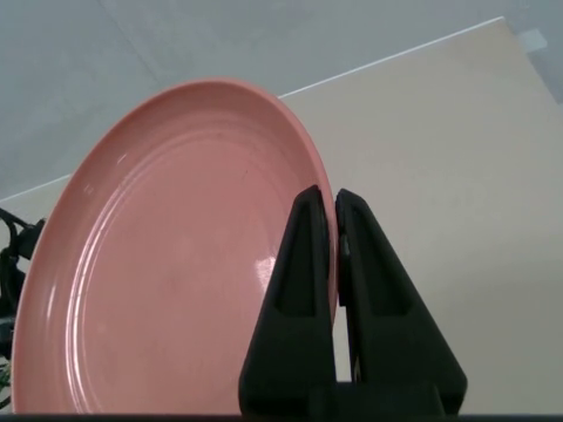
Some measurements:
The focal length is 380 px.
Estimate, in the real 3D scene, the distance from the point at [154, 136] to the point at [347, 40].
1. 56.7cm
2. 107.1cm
1
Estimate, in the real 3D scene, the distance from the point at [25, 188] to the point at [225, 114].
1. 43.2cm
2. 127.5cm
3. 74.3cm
2
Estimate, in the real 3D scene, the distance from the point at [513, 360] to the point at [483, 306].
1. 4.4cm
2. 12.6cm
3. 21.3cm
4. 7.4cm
1
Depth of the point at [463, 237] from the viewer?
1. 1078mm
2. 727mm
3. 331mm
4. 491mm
3
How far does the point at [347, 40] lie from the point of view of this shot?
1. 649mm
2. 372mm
1
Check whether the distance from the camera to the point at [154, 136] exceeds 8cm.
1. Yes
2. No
1
